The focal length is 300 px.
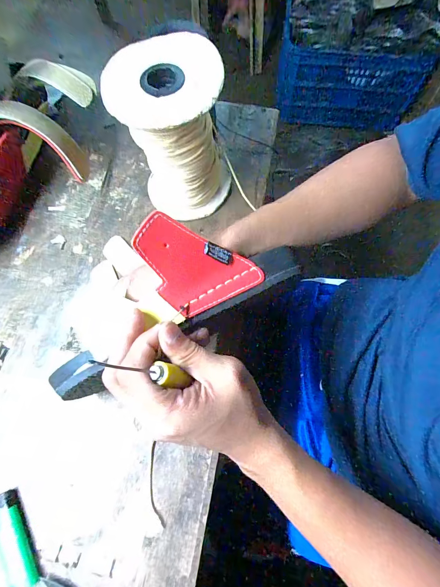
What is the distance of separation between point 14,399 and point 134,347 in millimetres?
207

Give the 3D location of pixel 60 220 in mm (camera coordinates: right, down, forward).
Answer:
(-198, -91, 375)

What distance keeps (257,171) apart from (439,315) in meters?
0.262

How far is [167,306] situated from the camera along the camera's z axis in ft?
0.764

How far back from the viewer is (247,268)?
0.843 feet

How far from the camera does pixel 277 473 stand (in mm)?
233

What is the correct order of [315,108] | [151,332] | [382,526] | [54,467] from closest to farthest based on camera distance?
[151,332] < [382,526] < [54,467] < [315,108]

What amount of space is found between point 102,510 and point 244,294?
239 millimetres

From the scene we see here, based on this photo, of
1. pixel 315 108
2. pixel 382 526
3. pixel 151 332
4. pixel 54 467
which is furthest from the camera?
pixel 315 108

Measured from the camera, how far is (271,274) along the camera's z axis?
26.2 centimetres

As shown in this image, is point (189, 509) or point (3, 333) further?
point (3, 333)

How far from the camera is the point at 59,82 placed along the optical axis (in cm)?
31.9

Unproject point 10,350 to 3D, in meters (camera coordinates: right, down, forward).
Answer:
(-0.228, 0.063, 0.329)

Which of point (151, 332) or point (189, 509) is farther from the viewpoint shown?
point (189, 509)

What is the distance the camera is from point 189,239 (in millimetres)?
232

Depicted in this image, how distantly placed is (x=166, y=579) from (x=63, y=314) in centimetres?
26.6

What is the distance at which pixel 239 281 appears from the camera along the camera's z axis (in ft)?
0.833

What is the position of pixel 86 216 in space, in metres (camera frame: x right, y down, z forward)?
(-0.167, -0.096, 0.376)

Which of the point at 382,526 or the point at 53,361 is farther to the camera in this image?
the point at 53,361

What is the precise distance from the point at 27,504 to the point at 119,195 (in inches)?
13.46

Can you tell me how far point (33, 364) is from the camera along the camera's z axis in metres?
0.322

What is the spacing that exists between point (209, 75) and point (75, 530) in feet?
1.353

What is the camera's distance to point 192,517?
0.885 feet
